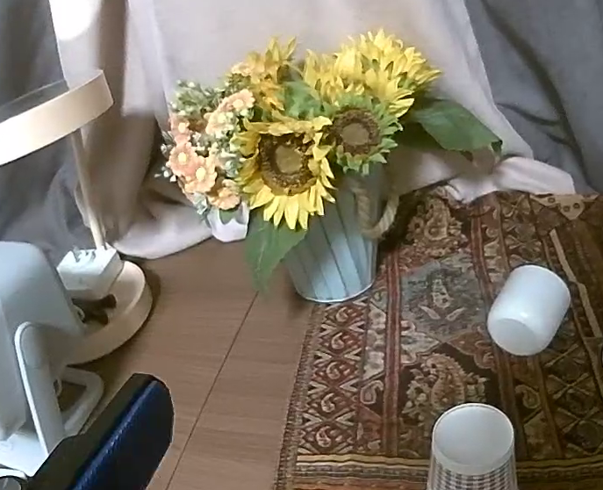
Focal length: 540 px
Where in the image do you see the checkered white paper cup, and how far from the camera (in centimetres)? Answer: (470, 476), 28.7cm
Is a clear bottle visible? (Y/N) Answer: N
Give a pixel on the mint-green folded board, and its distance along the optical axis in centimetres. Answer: not found
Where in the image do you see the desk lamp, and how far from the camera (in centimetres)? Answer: (84, 190), 68.3cm
